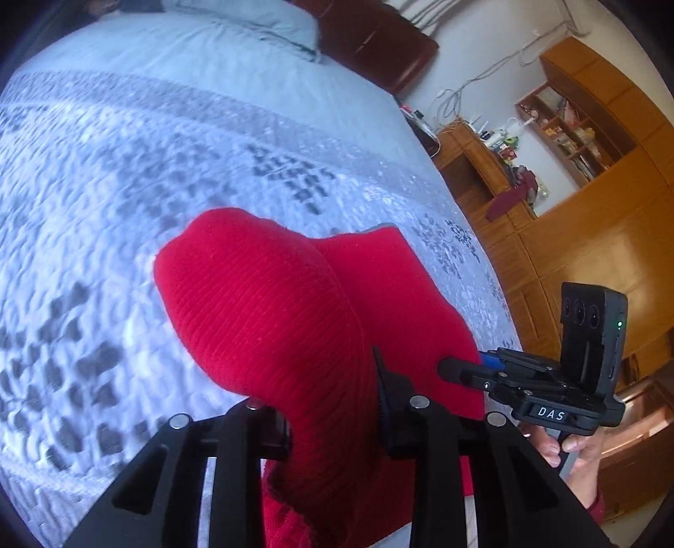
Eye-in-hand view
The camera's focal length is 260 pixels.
Prompt: Straight-line distance, point (378, 476) to the wide bed at pixel (177, 139) in cm? Number only.
Response: 45.1

Prompt: How far is the wide bed at pixel (177, 139) from me, looking through this camera in cm? Number only.
Response: 29.3

Prompt: Which one's further back, point (463, 130) or point (346, 316)?
Response: point (463, 130)

Prompt: Guess how far point (253, 447) is from the lens. Use cm. Number only.
Response: 6.1

